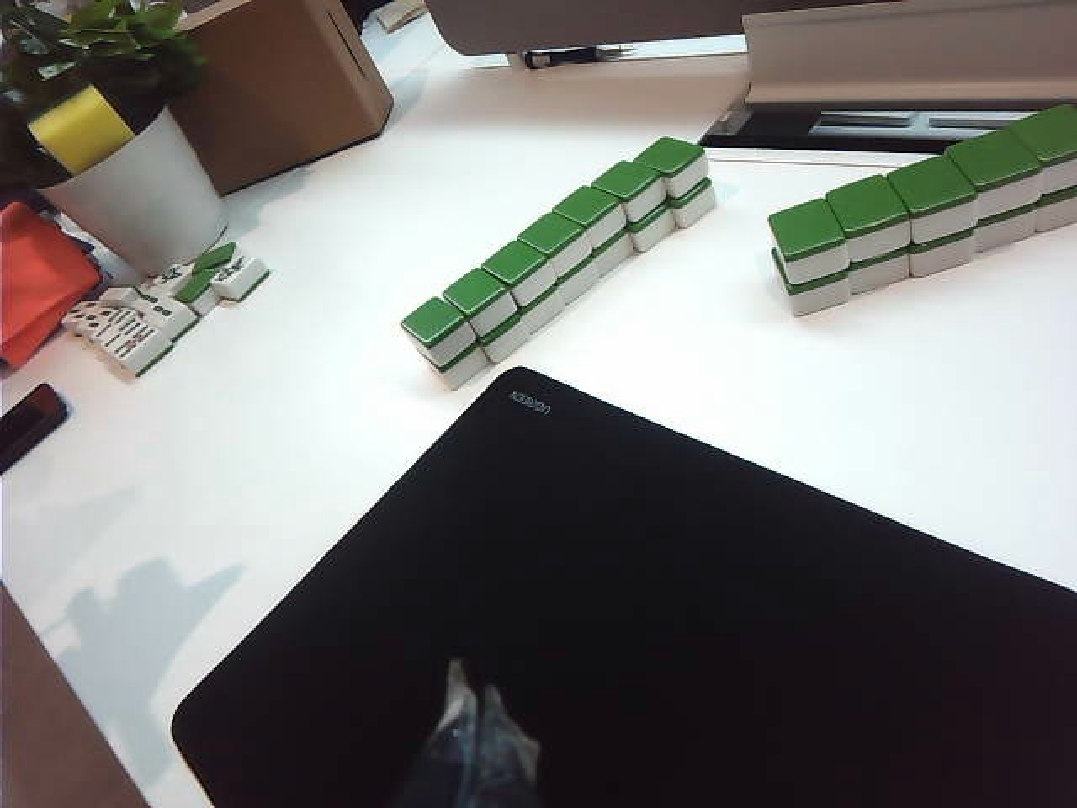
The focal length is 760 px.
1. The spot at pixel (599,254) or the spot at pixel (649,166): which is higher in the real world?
spot at pixel (649,166)
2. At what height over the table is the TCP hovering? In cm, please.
23.1
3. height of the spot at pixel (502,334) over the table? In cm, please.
1.6
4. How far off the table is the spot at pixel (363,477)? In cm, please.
0.0
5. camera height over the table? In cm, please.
31.5
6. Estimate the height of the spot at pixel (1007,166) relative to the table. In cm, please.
4.6
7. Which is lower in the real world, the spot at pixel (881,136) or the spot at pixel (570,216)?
spot at pixel (881,136)
